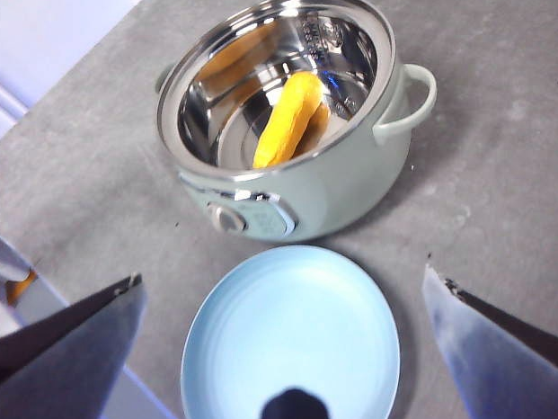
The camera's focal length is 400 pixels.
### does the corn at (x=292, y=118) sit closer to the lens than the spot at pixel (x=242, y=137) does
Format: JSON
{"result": true}

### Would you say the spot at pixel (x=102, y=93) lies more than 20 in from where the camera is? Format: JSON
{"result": true}

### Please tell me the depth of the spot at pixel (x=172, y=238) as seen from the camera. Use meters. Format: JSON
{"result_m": 0.501}

